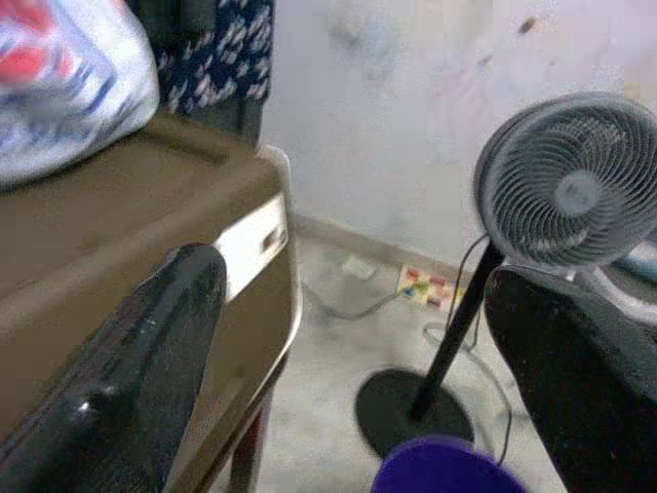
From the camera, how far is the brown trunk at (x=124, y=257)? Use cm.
22.0 cm

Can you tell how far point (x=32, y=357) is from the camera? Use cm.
18.2 cm

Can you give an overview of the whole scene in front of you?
Your two black gripper fingers reach into a room with a pale floor and a marked white wall. On the left is a big brown case with a white and red plastic-looking bag on top and dark patterned cloth behind it. On the right a grey fan stands on a black pole with a round base, with cables on the floor around it and a purple round object in front.

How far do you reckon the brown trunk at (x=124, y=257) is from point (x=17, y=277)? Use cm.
4.7 cm

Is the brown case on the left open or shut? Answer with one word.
Shut

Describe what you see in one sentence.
A grey pedestal fan stands on a pale floor near a stained white wall, with a large brown case on the left and a purple round object at the bottom.

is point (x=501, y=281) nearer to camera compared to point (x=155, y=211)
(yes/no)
Yes

